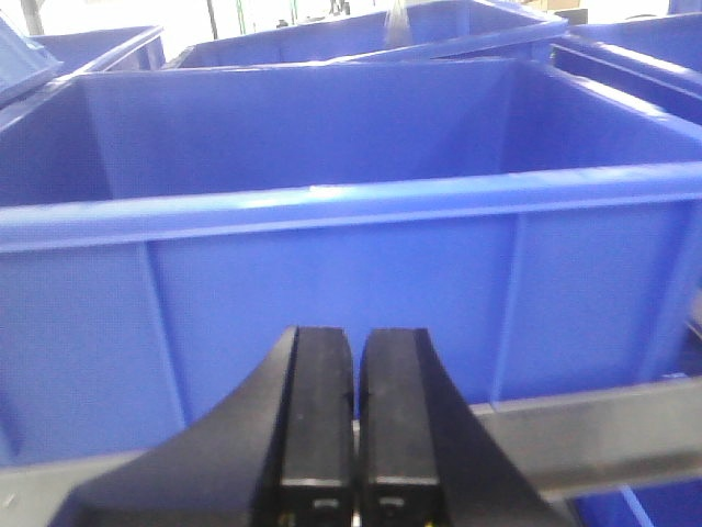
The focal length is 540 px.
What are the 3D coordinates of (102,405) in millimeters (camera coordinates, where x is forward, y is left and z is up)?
(313, 135, -95)

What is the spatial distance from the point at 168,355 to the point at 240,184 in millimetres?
324

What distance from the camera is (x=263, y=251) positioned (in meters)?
0.279

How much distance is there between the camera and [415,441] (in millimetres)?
78

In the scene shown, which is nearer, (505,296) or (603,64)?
(505,296)

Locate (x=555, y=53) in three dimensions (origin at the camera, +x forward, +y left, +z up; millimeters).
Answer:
(630, -251, 215)

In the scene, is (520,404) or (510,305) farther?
(520,404)

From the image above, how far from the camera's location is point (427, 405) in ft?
0.287

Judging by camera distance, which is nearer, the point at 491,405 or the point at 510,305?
the point at 510,305

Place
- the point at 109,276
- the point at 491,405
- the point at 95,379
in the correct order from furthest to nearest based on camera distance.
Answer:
the point at 491,405, the point at 95,379, the point at 109,276

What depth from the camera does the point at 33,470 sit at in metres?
0.328

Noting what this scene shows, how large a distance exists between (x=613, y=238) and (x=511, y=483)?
266 mm

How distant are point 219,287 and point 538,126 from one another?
0.375 m

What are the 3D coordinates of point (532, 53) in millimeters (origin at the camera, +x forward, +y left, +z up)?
(620, -221, 212)

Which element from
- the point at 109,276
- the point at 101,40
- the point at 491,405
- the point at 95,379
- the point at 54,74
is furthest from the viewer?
the point at 101,40

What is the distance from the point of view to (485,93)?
592mm

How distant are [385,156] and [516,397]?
1.046 feet

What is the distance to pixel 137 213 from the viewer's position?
0.832 feet

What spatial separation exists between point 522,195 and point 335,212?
0.311 ft

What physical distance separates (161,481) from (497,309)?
0.276 meters

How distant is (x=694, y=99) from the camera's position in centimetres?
43.2

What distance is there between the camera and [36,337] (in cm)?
28.8

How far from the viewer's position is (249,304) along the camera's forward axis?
0.968 feet
